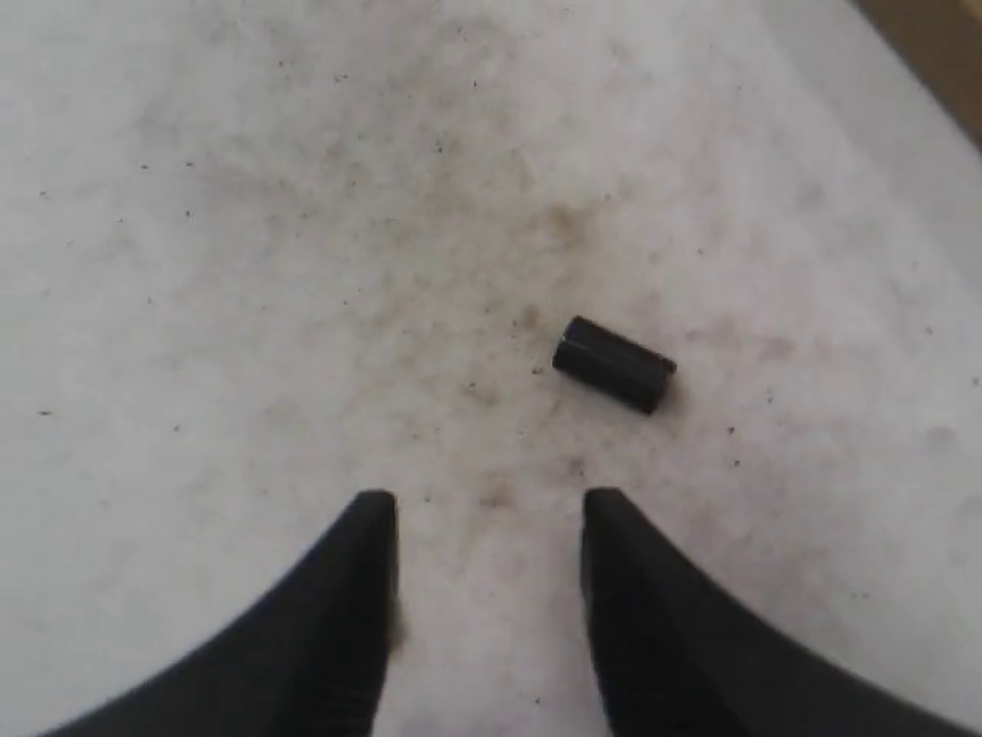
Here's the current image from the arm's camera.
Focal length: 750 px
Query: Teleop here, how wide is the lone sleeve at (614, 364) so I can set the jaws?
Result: 17 mm.
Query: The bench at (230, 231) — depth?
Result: 245 mm.
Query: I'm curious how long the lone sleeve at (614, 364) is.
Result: 34 mm.
